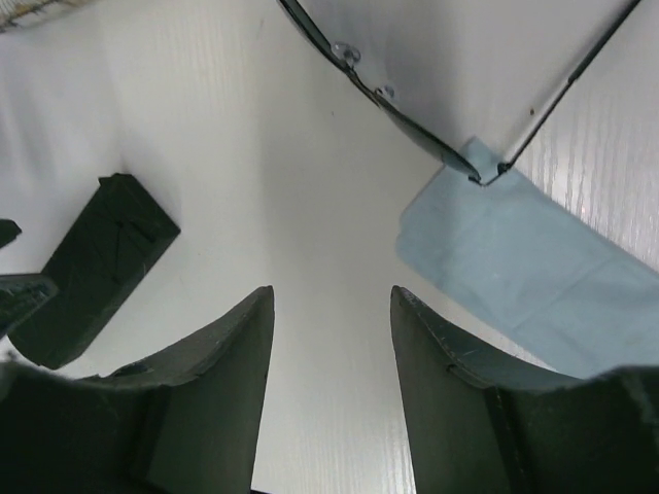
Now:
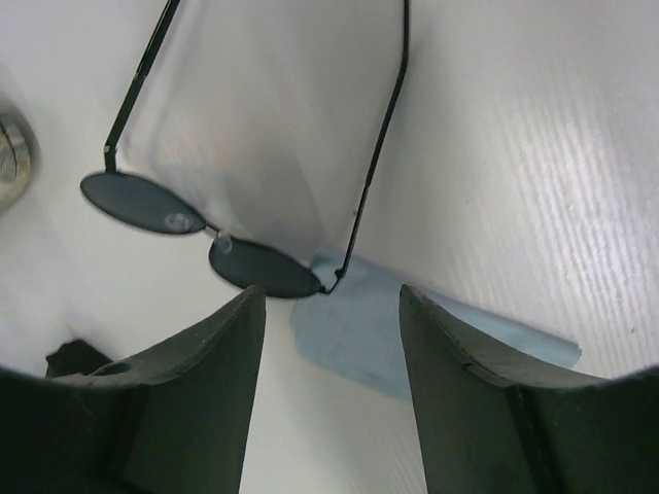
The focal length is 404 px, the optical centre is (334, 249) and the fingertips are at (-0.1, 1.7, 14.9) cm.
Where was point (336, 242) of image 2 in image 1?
[499, 140]
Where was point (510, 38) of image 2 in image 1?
out of view
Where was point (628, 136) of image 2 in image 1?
out of view
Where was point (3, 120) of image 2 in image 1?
out of view
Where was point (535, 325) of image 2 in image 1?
out of view
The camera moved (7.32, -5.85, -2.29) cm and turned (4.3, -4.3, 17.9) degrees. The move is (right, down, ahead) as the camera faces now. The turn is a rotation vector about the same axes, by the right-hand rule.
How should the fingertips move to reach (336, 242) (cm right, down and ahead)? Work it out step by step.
Match in image 1: (499, 140)
Lens distortion: small
Corrected for the turn = (499, 140) rotated by (-4.3, 4.3, -17.9) degrees = (493, 119)
Parallax in x = 493 - 336 = 157 px
Pixels from centre = 493 - 334 = 159 px
Depth = (focal length * move right - pixels from centre * move ahead) / parallax = (404 * 7.32 - 159 * (-2.29)) / 157 = (2957.28 - (-364.11)) / 157 = 3321.39 / 157 = 21.2 cm
Right of the camera = (x - centre x) * depth / focal length = (336 - 334) * 21.2 / 404 = 0.1 cm
Down from the camera = (y - centre y) * depth / focal length = (242 - 249) * 21.2 / 404 = -0.4 cm
From the fingertips = (right, down, depth) - fingertips = (0.1, -0.4, 21.2) - (-0.1, 1.7, 14.9) = (0.2, -2.1, 6.3) cm
Between the fingers? no
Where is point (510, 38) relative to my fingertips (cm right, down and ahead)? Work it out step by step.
Match in image 1: out of view, so can't triangulate
Depth by eye: about 16.1 cm
Right of the camera = (x - centre x) * depth / focal length = (510 - 334) * 16.1 / 404 = 7.0 cm
Down from the camera = (y - centre y) * depth / focal length = (38 - 249) * 16.1 / 404 = -8.4 cm
From the fingertips = (right, down, depth) - fingertips = (7.0, -8.4, 16.1) - (-0.1, 1.7, 14.9) = (7.1, -10.1, 1.2) cm
Between the fingers? no
